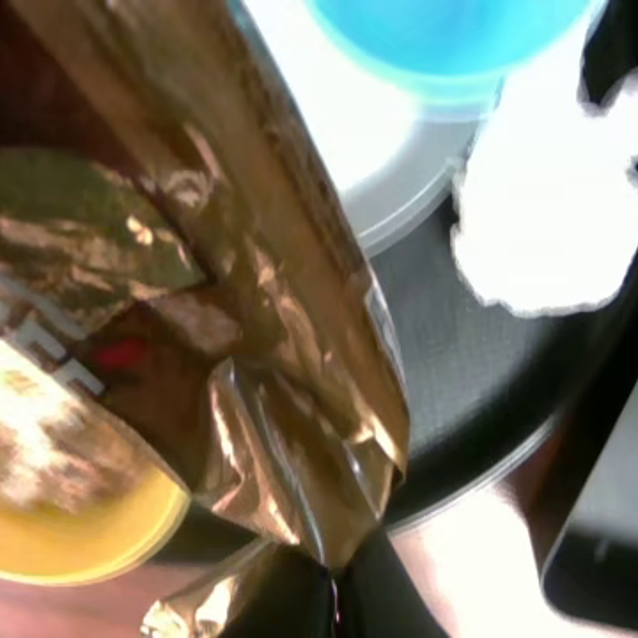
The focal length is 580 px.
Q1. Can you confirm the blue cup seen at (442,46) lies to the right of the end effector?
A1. Yep

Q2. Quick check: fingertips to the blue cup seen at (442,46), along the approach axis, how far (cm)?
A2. 14.3 centimeters

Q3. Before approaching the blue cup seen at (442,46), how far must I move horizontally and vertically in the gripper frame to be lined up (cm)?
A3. Right: 3.6 centimeters, up: 7.4 centimeters

